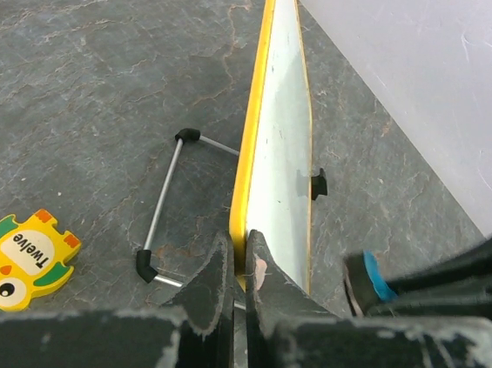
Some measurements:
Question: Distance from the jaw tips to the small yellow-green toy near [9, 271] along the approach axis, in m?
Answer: Approx. 0.027 m

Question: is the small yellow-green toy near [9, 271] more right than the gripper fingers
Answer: No

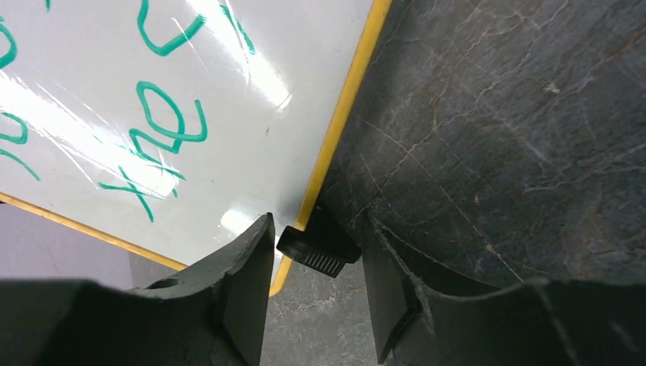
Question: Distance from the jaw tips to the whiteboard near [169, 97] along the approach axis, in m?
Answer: Approx. 0.035 m

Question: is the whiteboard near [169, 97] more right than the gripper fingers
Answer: No

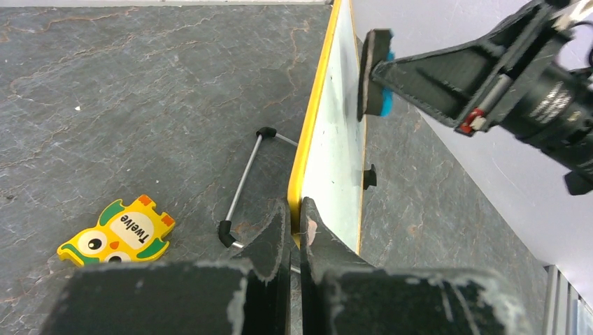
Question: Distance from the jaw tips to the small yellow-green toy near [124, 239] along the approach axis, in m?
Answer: Approx. 0.023 m

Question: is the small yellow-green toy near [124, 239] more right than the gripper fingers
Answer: No

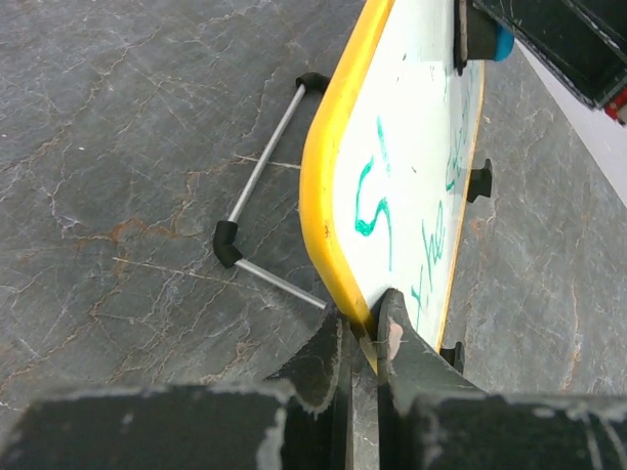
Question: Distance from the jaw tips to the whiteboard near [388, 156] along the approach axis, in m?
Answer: Approx. 0.019 m

